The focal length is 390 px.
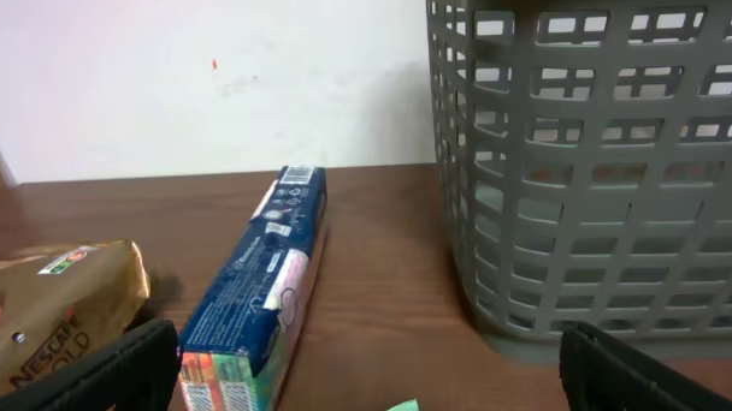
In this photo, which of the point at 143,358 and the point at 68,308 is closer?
the point at 143,358

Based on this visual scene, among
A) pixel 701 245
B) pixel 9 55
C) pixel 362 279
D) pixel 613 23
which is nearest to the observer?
pixel 613 23

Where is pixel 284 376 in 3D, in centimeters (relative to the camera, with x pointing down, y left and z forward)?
(12.3, 5.8, 27.9)

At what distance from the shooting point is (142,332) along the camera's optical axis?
84 mm

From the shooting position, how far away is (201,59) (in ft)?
1.828

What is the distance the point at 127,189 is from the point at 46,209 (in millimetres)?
104

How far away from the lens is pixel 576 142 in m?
0.188

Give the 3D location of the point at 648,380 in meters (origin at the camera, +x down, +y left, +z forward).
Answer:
(0.030, -0.048, 0.065)

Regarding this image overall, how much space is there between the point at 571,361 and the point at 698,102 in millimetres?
147

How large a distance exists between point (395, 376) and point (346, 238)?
194mm

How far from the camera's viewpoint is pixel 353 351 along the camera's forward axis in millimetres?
313

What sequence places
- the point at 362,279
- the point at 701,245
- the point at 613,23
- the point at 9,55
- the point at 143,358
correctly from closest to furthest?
the point at 143,358
the point at 613,23
the point at 701,245
the point at 362,279
the point at 9,55

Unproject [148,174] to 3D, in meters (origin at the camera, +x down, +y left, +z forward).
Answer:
(-0.051, 0.358, 0.643)

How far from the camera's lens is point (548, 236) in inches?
8.45

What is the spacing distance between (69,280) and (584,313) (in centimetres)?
35.1

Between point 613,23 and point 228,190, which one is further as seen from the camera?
point 228,190

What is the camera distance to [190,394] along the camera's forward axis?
0.242 meters

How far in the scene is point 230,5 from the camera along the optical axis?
0.525 m

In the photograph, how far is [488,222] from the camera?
25.0 centimetres

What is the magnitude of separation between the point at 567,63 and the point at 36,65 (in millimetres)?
703

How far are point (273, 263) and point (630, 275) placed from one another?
241mm

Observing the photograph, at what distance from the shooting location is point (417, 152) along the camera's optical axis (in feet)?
2.044

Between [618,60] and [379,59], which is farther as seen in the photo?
[379,59]
